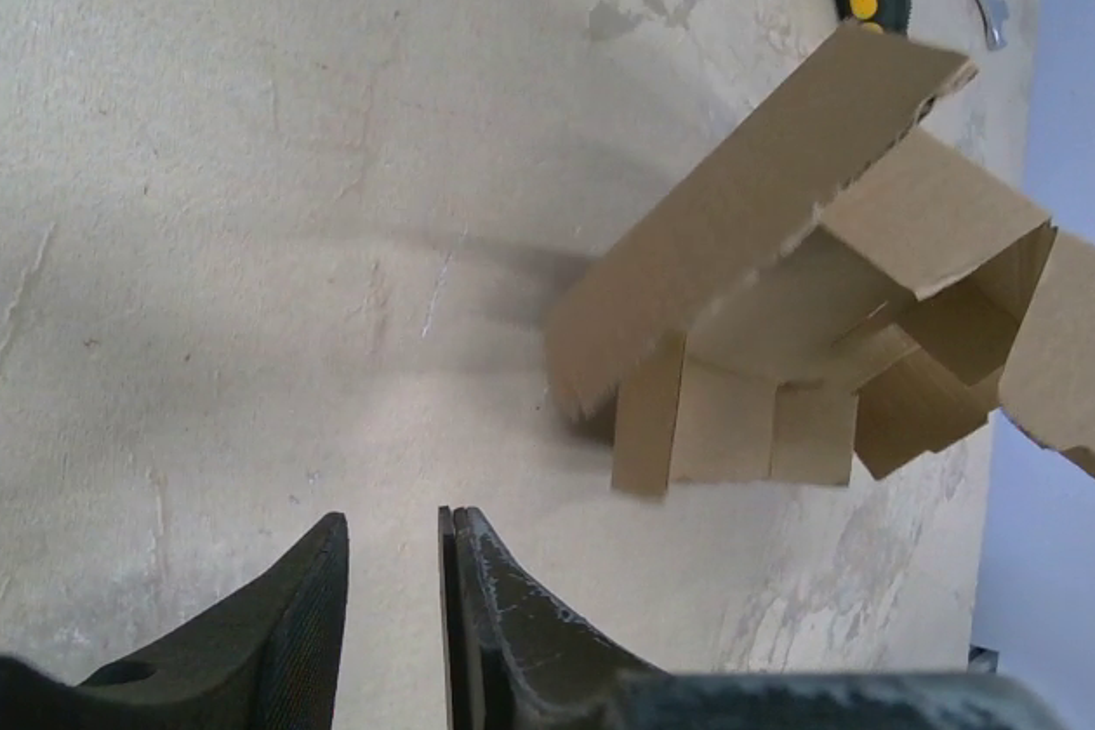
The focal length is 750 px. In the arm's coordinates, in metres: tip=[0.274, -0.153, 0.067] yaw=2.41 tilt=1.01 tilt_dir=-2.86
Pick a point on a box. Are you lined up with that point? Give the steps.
Box: at (941, 284)
Where the gripper would land if lowered vertically: (268, 481)
Gap right in the image: about 0.098 m
Gap up in the image: about 0.049 m
Image right, in the arm's axes = (cos(yaw), sin(yaw)) = (cos(2.41), sin(2.41)) = (-0.744, 0.668)
Image up, in the arm's axes = (-sin(yaw), cos(yaw)) = (-0.668, -0.744)
Move = gap right * image right + gap up * image up = 0.098 * (-0.744, 0.668) + 0.049 * (-0.668, -0.744) = (-0.106, 0.029) m
Target = tip + move = (0.274, -0.153) + (-0.106, 0.029) = (0.168, -0.124) m
Length of the move = sqrt((-0.106)^2 + 0.029^2) = 0.110 m
Lined up (within 0.02 m)? 0.110 >= 0.02, so no
